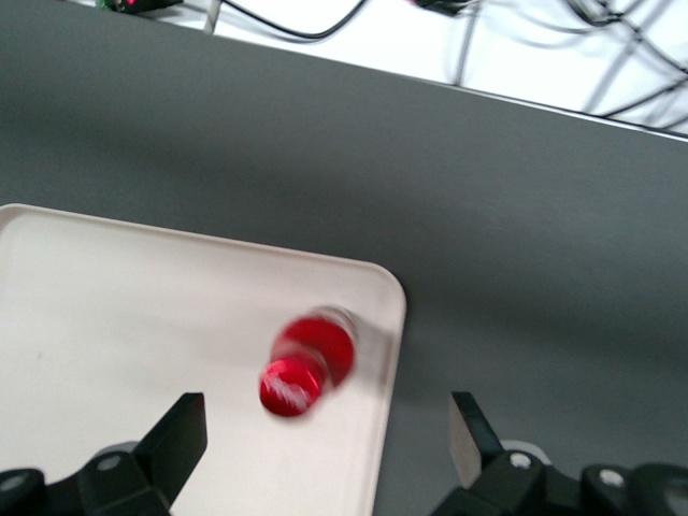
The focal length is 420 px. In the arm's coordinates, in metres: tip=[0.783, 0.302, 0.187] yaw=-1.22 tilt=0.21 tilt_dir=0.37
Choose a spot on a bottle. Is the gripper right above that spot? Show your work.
Bottle: pixel (294, 385)
Going straight down, the gripper lands at: (330, 374)
Offset right in the picture ≈ -0.016 m
Offset up in the picture ≈ -0.002 m
Picture right, in the arm's axes = (cos(yaw), sin(yaw)) = (cos(-1.22), sin(-1.22)) = (0.344, -0.939)
Picture up, in the arm's axes = (-sin(yaw), cos(yaw)) = (0.939, 0.344)
Move = offset right * picture right + offset up * picture up = -0.016 * (0.344, -0.939) + (-0.002) * (0.939, 0.344) = (-0.007, 0.014) m
Goal = tip + move = (0.783, 0.302) + (-0.007, 0.014) = (0.776, 0.316) m
Distance to move = sqrt((-0.007)^2 + 0.014^2) = 0.016 m
Lined up (within 0.02 m)? 0.016 < 0.02, so yes
